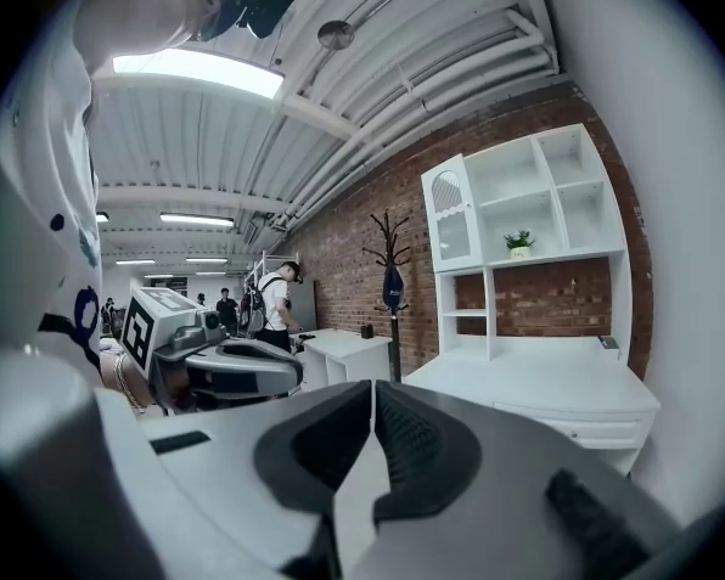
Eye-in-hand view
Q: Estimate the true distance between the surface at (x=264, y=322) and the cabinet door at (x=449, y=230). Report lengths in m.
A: 1.71
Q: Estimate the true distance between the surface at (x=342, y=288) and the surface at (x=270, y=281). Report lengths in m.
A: 0.91
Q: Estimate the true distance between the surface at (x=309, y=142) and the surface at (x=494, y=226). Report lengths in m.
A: 2.13
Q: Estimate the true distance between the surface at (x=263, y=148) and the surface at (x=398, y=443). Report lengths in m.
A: 2.70
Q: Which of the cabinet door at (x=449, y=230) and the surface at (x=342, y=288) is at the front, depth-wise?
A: cabinet door at (x=449, y=230)
